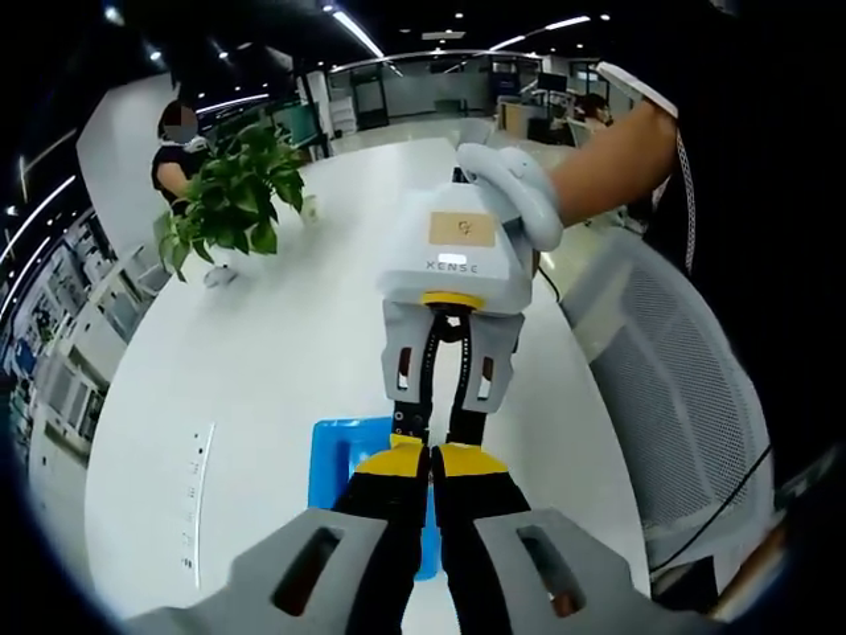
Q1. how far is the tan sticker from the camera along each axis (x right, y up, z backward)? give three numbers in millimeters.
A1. (9, 35, -103)

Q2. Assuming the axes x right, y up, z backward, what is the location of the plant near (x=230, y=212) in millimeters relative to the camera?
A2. (-385, 207, -414)

